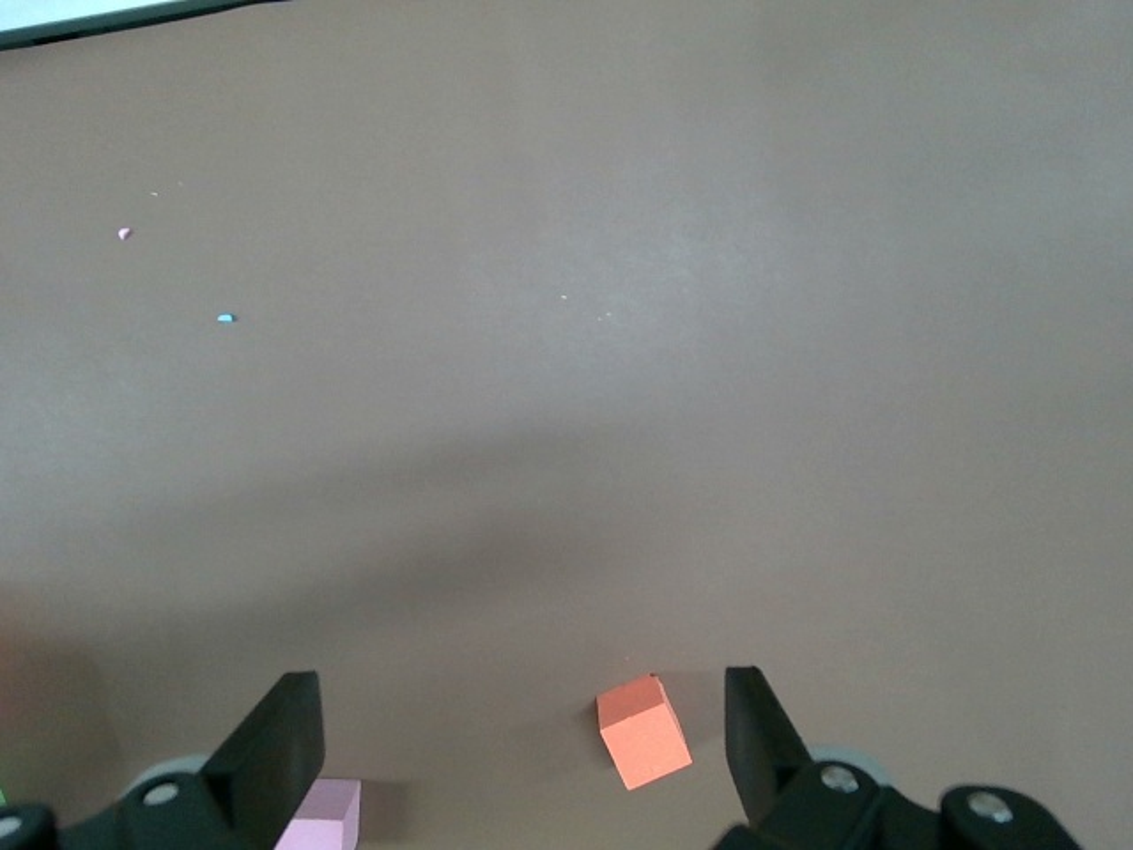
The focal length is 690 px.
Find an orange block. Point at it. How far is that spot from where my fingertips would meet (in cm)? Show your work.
Where the fingertips would meet: at (525, 677), depth ≈ 16.4 cm
Orange block: at (643, 735), depth ≈ 57.1 cm
Ahead = object depth - fingertip depth = 57.1 - 16.4 = 40.7 cm
Right of the fingertips ≈ 7.2 cm
Down from the fingertips ≈ 19.8 cm
Total distance = √(ahead² + right² + down²) = √(40.7² + 7.2² + 19.8²) = 45.8 cm
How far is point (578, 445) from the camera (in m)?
0.600
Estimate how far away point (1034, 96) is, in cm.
58.1
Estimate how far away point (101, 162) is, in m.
0.564
